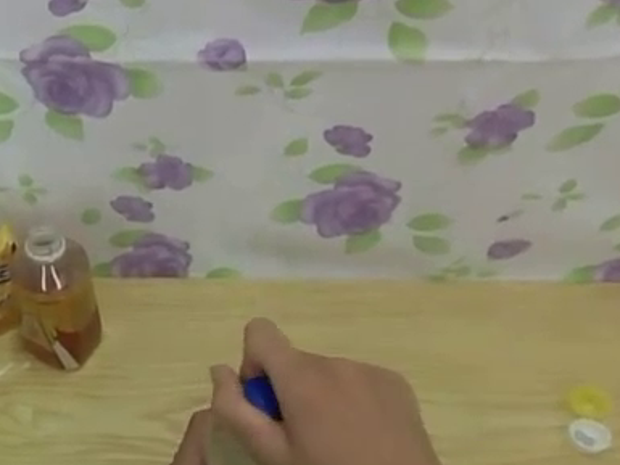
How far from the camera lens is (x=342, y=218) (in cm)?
75.1

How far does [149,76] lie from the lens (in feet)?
1.962

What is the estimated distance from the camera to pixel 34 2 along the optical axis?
53.0cm

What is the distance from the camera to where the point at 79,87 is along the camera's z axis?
0.594 meters

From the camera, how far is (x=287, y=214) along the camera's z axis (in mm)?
741

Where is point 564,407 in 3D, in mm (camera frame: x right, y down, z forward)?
(207, 167, 762)

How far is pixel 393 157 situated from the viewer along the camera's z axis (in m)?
0.696

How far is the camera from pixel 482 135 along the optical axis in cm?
68.0

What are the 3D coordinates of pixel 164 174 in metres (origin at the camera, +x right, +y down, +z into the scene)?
(-0.123, -0.057, 0.682)

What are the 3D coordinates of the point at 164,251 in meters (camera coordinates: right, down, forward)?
(-0.137, 0.020, 0.761)

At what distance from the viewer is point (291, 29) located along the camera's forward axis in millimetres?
584

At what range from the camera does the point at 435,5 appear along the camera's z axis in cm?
58.1
